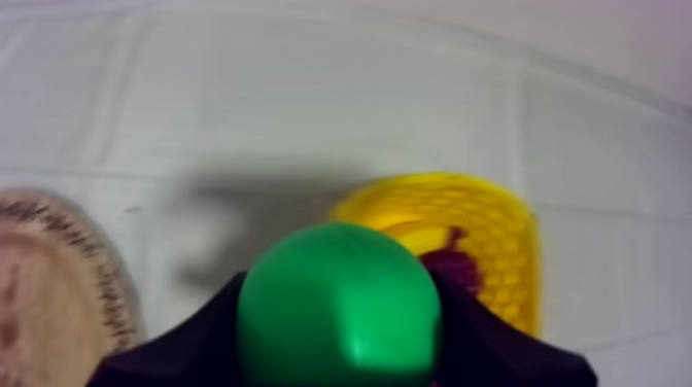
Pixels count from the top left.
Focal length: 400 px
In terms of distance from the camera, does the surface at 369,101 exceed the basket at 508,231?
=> Yes
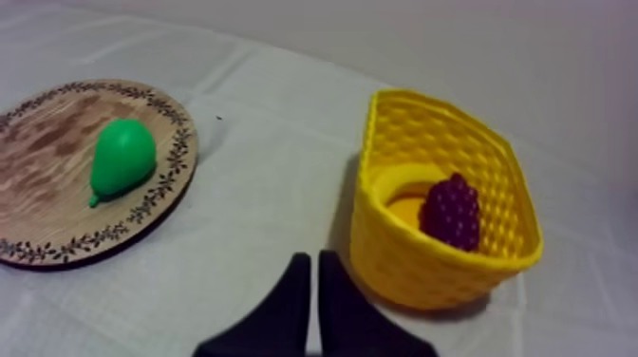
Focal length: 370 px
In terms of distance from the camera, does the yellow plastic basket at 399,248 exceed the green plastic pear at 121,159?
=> No
